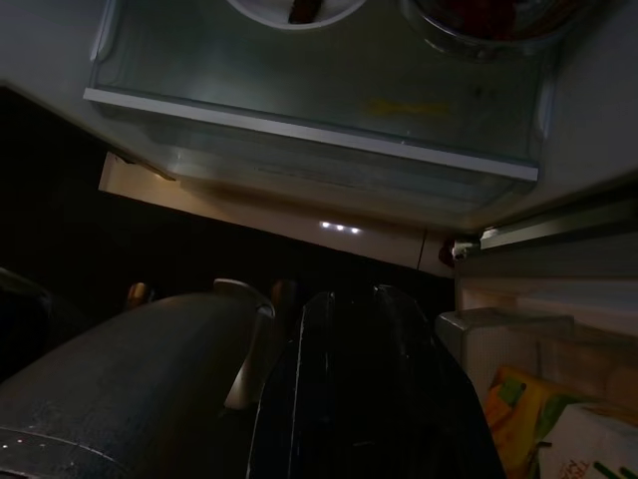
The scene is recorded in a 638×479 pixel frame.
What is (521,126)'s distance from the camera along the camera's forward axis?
36.0cm

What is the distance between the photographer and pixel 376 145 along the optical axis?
37.6 cm

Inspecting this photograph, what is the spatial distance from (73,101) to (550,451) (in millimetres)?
495

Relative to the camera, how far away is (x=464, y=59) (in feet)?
1.189

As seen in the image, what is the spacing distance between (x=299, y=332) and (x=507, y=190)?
15.19 inches

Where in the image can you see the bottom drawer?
(321, 168)

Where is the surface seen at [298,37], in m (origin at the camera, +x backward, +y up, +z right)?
(-0.380, 0.188, -0.019)

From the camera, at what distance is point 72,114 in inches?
16.61

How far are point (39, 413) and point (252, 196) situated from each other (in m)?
0.691

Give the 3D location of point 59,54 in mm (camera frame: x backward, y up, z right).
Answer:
(-375, 170, -243)

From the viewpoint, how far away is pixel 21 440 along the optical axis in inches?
5.27

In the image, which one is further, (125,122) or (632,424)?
(125,122)

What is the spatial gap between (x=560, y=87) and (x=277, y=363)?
0.379 m

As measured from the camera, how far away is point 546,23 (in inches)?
12.63

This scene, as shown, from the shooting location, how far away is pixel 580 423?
0.195m

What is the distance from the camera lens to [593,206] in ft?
0.921

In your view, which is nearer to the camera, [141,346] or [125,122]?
[141,346]

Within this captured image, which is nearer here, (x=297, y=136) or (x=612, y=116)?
(x=612, y=116)
